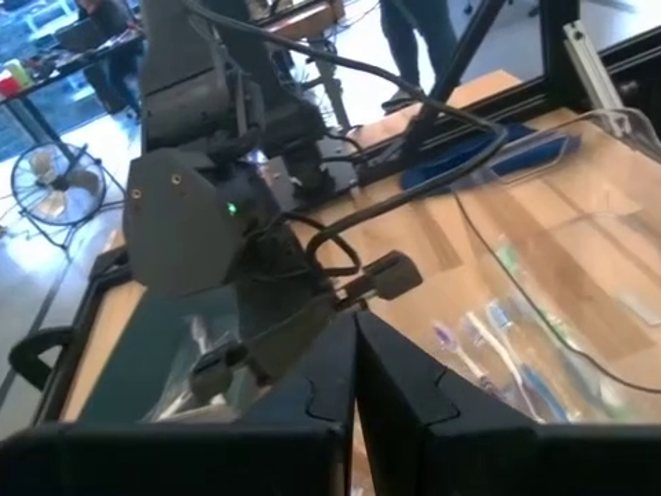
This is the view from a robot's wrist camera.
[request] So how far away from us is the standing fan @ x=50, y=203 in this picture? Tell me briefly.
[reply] I'd say 305.2 cm.
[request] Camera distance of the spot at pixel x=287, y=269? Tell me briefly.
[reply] Roughly 26.6 cm from the viewpoint.
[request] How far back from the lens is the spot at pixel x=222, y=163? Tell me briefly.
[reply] The spot at pixel x=222, y=163 sits about 26.4 cm away.
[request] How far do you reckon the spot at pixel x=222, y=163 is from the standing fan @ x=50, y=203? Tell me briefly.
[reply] 338.4 cm
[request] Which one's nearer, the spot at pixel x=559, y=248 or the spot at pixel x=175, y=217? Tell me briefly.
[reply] The spot at pixel x=175, y=217, I think.
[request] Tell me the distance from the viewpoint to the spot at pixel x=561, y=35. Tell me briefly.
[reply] 55.4 cm, roughly.
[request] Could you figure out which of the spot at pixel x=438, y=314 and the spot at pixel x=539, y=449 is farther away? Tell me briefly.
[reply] the spot at pixel x=438, y=314
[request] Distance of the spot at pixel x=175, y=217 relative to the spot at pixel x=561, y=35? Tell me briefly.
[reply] About 54.7 cm, straight-line.
